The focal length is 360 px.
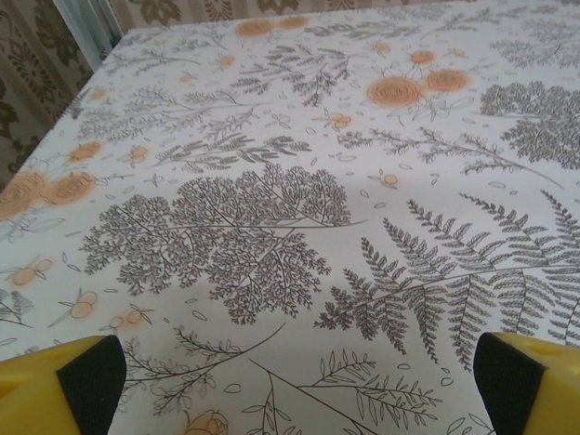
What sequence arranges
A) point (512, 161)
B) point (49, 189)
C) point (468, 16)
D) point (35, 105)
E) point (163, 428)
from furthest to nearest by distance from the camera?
point (35, 105) → point (468, 16) → point (49, 189) → point (512, 161) → point (163, 428)

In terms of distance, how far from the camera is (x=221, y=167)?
0.790 ft

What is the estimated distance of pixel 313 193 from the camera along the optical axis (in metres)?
0.216

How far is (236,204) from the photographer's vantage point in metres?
0.218

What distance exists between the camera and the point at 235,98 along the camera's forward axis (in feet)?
0.954

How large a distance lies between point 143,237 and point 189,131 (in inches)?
3.84

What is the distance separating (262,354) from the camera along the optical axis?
159 mm

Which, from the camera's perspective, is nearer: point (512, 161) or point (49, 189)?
point (512, 161)

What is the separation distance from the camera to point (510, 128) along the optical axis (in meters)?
0.232

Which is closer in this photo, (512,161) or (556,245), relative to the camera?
(556,245)

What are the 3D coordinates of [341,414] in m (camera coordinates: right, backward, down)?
(0.020, -0.140, 0.077)

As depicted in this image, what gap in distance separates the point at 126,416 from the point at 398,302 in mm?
127

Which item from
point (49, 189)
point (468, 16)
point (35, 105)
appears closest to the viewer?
point (49, 189)

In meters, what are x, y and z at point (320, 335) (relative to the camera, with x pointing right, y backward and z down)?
(0.013, -0.161, 0.053)

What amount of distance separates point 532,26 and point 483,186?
0.677ft

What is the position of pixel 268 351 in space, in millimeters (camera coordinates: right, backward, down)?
(-10, -160, 59)

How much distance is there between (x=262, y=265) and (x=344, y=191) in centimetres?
6.7

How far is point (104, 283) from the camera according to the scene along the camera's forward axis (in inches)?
7.58

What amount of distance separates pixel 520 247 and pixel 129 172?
9.46 inches

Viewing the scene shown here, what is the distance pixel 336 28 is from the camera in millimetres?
349

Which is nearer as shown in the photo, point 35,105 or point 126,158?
point 126,158

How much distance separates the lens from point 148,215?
22.1cm

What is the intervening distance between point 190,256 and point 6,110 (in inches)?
10.62
